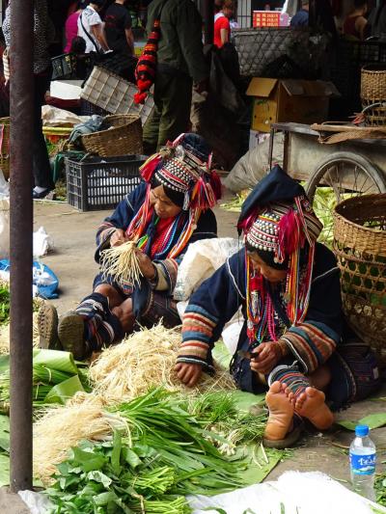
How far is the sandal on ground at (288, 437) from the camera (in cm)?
589.6
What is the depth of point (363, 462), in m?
5.187
